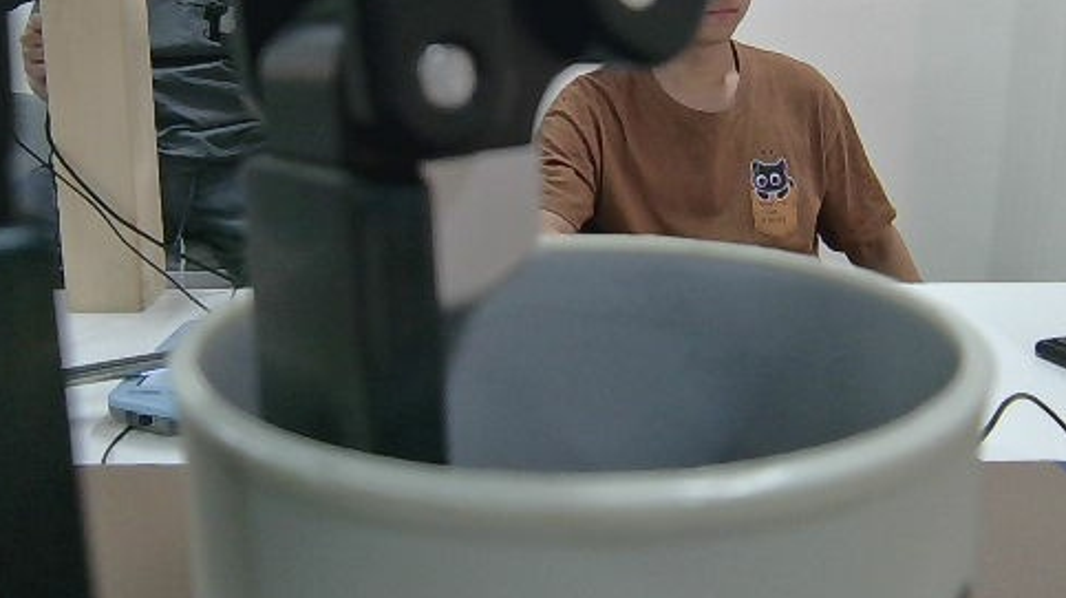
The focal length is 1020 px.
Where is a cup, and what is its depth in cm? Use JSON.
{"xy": [700, 508], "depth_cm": 8.8}
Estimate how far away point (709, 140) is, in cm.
148.7
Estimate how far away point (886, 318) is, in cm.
14.5
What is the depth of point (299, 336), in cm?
10.9
